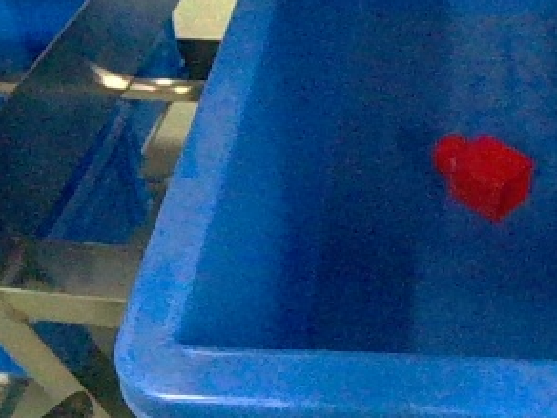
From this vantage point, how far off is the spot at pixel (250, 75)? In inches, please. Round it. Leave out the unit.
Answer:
12
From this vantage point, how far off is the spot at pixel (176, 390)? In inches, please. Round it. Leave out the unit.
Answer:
8
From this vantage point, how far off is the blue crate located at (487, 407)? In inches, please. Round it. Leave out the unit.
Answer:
7
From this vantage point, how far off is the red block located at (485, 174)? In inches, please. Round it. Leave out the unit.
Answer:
17
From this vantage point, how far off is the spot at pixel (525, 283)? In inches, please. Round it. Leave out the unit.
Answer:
17
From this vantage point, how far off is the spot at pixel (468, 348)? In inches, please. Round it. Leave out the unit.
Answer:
16
